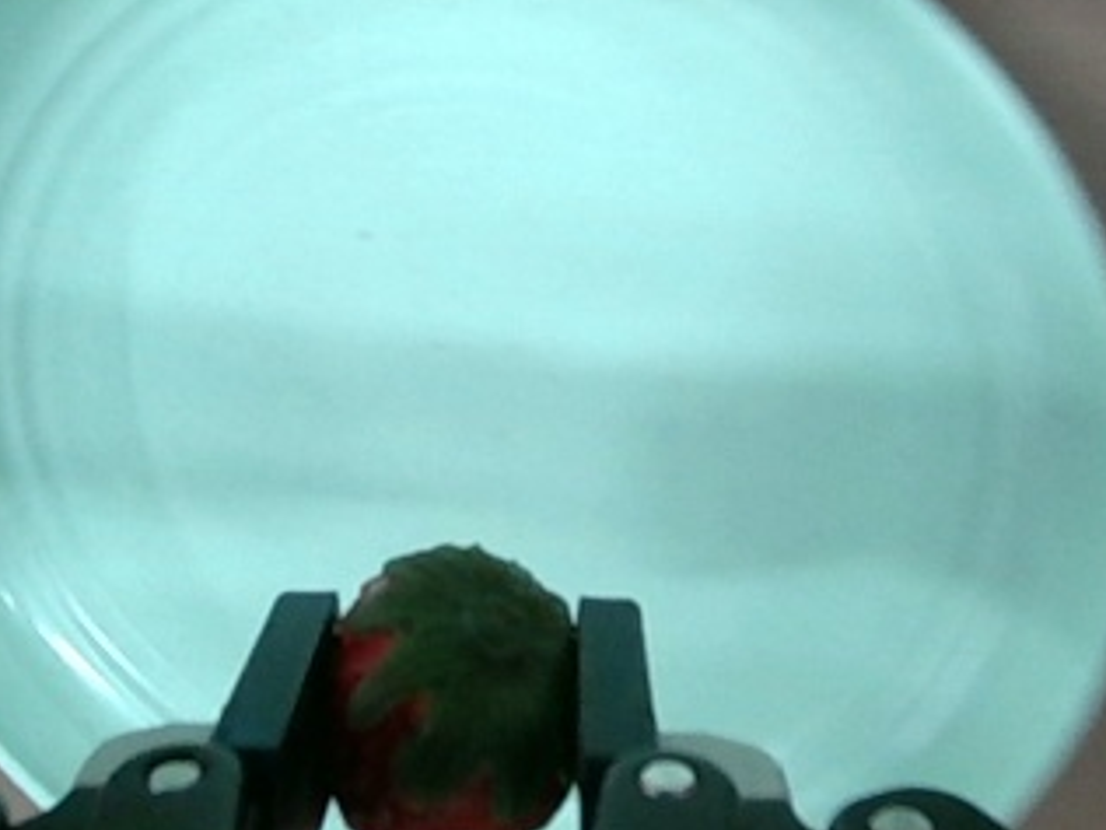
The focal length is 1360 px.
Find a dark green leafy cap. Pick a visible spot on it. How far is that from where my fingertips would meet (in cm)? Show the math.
Where the fingertips would meet: at (454, 728), depth ≈ 16.4 cm
Dark green leafy cap: at (456, 705), depth ≈ 13.9 cm
Forward = object depth - fingertip depth = 13.9 - 16.4 = -2.5 cm
Right of the fingertips ≈ 0.2 cm
Down from the fingertips ≈ -1.2 cm
Distance = sqrt(forward^2 + right^2 + down^2) = sqrt((-2.5)^2 + 0.2^2 + (-1.2)^2) = 2.8 cm
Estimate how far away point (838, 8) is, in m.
0.178
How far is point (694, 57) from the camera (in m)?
0.193
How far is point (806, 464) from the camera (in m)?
0.212
